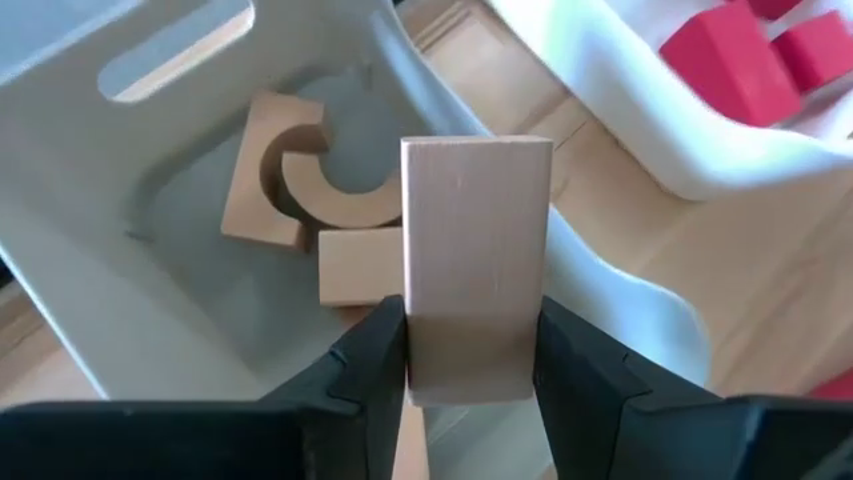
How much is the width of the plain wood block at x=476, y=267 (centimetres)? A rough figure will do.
3 cm
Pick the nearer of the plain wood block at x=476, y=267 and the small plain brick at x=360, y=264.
the plain wood block
